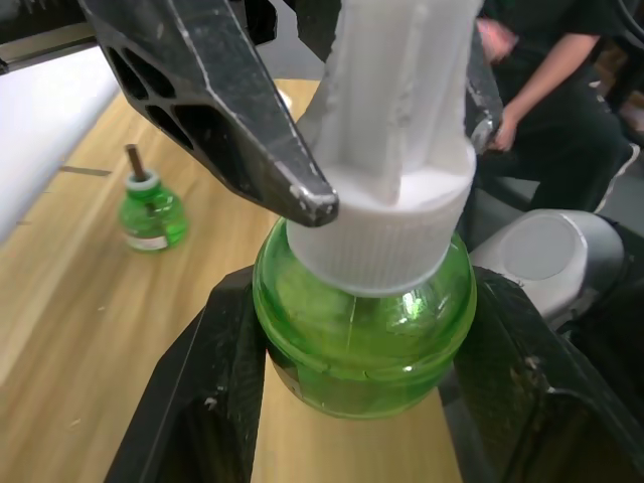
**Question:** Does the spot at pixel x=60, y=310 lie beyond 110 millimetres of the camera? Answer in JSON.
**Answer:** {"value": true}

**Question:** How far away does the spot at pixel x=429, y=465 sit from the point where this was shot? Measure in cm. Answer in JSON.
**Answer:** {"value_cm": 19.1}

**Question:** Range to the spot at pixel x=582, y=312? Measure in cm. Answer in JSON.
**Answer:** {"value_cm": 28.4}

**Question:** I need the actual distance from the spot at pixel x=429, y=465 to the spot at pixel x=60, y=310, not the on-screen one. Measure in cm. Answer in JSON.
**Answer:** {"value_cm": 22.3}

